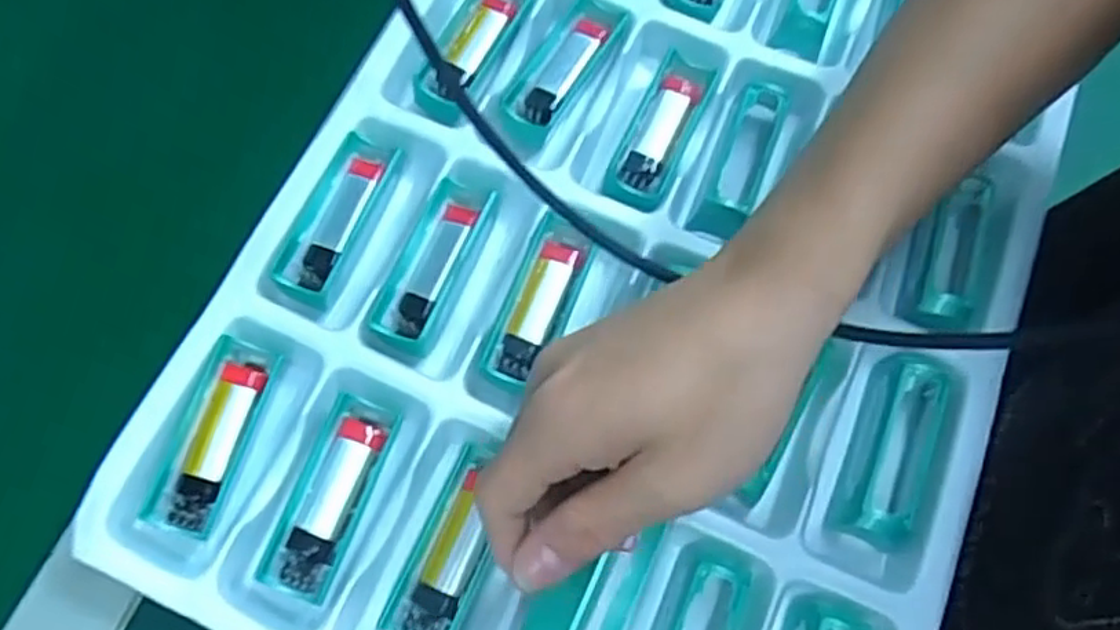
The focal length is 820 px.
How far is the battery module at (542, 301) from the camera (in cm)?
35.7
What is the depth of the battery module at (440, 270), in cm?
36.1
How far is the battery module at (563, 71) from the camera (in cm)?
40.1
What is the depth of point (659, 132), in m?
0.387
